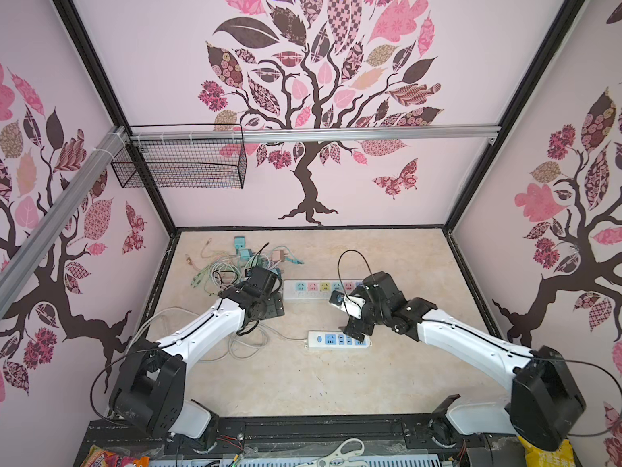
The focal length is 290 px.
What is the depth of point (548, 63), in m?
0.785
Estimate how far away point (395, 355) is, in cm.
89.2
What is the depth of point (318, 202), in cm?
120.2
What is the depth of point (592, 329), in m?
0.678
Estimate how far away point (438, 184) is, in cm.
116.0
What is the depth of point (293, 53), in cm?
78.6
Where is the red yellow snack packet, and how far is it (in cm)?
(100, 465), 69.2 cm
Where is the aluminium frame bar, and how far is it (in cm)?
(52, 224), 63.4 cm
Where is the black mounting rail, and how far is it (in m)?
(380, 435), 0.766 m
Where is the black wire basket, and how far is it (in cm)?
(208, 156), 96.8 cm
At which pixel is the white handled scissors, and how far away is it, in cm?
(346, 459), 71.9 cm
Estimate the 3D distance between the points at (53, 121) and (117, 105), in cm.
22.4
